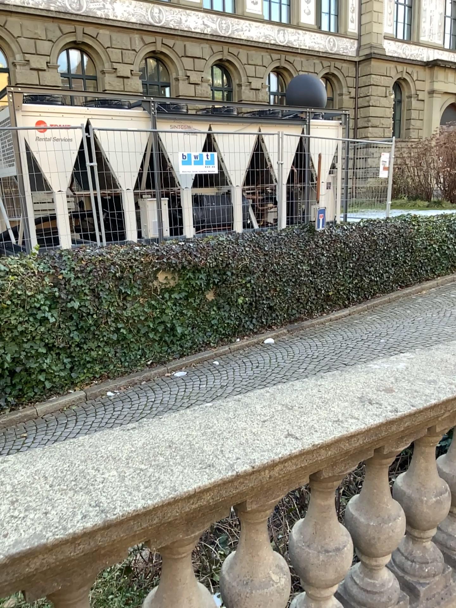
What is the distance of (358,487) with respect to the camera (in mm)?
1625

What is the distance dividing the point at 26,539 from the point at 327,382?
0.97 meters

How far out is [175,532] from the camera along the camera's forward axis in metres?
1.14

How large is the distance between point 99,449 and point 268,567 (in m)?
0.63

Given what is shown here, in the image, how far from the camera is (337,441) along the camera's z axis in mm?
1244

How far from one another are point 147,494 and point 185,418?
31 centimetres

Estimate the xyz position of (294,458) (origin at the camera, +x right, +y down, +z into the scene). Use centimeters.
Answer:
(16, 37, 117)

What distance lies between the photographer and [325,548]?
1512 mm

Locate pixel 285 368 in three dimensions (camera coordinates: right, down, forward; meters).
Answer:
(0.20, 0.24, 1.73)

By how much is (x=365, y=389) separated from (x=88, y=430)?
0.79 m

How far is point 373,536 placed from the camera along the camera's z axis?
5.32ft

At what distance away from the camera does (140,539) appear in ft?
3.56

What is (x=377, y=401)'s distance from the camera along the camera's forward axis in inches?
55.3

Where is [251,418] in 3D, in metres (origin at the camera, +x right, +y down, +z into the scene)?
(0.06, 0.30, 1.27)

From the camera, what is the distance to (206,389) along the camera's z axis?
1.51 m

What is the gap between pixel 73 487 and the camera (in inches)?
37.7

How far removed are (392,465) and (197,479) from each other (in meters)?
1.02
